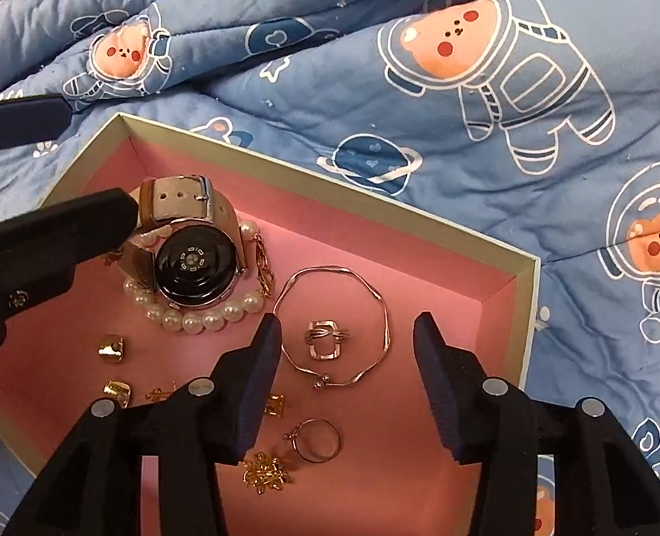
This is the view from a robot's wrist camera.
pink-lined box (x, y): x=526, y=318
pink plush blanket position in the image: Not found.
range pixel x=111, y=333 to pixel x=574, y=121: 22.9 cm.
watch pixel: x=197, y=261
